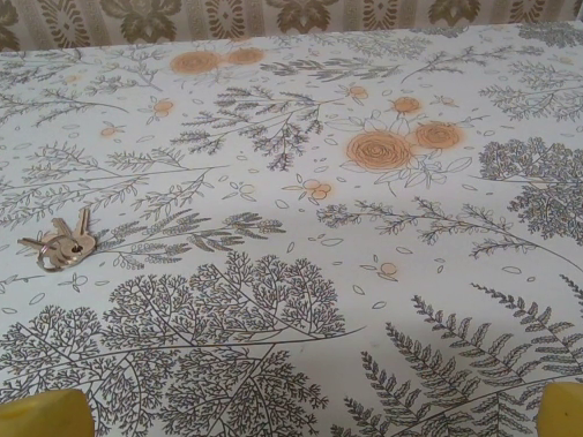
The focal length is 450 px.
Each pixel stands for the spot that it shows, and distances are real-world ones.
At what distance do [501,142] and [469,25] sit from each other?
0.683 feet

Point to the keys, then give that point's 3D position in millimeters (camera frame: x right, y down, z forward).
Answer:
(62, 245), at (-116, 14, 232)

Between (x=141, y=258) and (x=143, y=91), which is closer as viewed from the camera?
(x=141, y=258)

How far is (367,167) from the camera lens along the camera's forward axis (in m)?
0.269

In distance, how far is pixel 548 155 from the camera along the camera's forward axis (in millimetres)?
270

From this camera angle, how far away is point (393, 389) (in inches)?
6.83

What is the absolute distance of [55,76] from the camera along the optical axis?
36.6 centimetres

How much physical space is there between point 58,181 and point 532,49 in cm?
36.9

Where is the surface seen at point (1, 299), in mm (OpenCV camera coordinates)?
(-137, 38, 215)

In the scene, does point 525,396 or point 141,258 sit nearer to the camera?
point 525,396

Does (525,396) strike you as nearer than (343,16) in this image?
Yes

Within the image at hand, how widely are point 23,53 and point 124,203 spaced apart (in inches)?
9.27

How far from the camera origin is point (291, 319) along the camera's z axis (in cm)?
19.9

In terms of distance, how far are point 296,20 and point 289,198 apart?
23.9 cm

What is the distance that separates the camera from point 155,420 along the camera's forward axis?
171mm

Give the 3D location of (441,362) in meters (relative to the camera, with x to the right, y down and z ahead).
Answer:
(0.062, 0.059, 0.180)

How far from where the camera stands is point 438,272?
0.696 feet

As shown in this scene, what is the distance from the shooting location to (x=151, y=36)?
423mm
